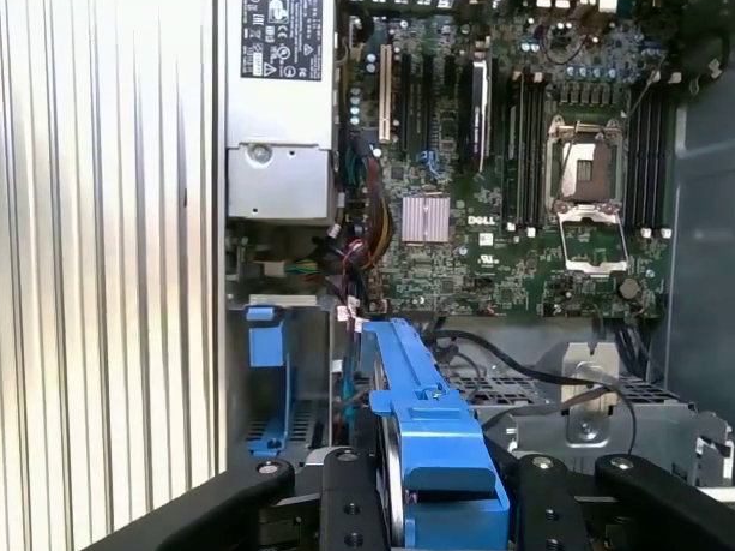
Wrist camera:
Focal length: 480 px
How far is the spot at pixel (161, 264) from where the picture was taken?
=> 45.6 cm
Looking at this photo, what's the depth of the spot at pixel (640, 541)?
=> 10.2 cm
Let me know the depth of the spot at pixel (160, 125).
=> 45.3 cm
